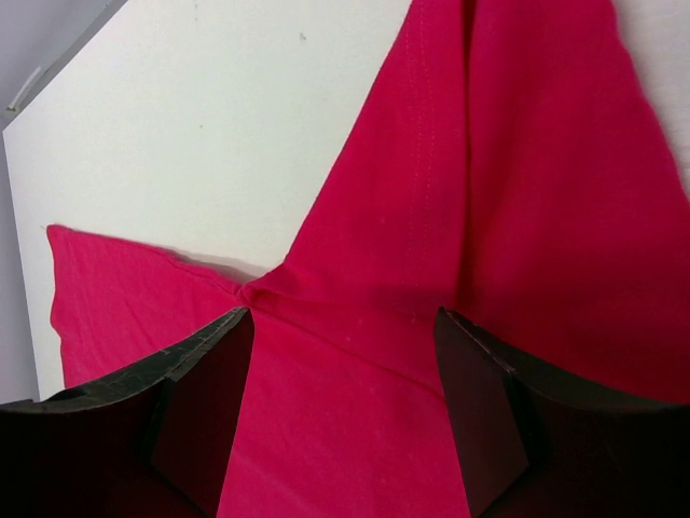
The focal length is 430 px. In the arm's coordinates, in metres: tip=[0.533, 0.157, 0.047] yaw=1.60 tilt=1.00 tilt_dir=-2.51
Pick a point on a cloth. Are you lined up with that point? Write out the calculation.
Cloth: pixel (504, 189)
Going straight down, the gripper lands at: (401, 300)
Offset right in the image: about 0.042 m
Offset up in the image: about 0.043 m
Image right, in the arm's axes = (cos(yaw), sin(yaw)) = (cos(1.60), sin(1.60)) = (-0.029, 1.000)
Image up, in the arm's axes = (-sin(yaw), cos(yaw)) = (-1.000, -0.029)
Move = offset right * image right + offset up * image up = 0.042 * (-0.029, 1.000) + 0.043 * (-1.000, -0.029) = (-0.044, 0.041) m
New position = tip + move = (0.533, 0.157) + (-0.044, 0.041) = (0.489, 0.198) m
Distance to move = sqrt((-0.044)^2 + 0.041^2) = 0.060 m
Lined up (within 0.02 m)? 0.060 >= 0.02, so no
